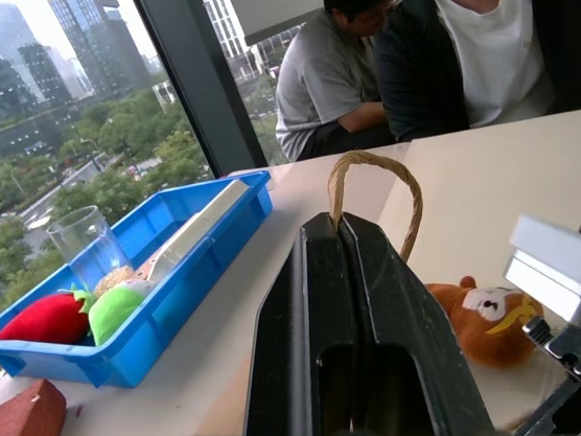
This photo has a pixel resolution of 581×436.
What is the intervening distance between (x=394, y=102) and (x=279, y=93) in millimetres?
341

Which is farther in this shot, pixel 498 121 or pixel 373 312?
pixel 498 121

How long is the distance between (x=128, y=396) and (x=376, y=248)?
0.387 m

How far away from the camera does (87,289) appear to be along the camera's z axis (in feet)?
1.503

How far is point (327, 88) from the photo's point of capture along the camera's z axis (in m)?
0.996

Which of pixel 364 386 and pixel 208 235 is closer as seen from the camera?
pixel 364 386

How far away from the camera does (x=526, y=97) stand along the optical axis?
78.8 centimetres

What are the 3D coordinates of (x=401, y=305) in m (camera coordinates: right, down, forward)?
(0.017, 0.014, 0.065)

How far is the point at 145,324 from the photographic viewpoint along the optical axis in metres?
0.394

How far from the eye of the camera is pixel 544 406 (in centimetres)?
15.5

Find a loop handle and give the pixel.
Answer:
(371, 162)

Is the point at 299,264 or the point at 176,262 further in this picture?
the point at 176,262

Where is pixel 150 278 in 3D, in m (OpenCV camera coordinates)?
(-0.140, 0.061, 0.421)

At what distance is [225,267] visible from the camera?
49.1 cm

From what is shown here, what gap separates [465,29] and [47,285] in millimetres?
816

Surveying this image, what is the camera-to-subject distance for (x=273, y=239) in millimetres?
522

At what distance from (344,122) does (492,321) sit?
82.9 cm

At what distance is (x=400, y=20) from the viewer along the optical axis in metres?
0.804
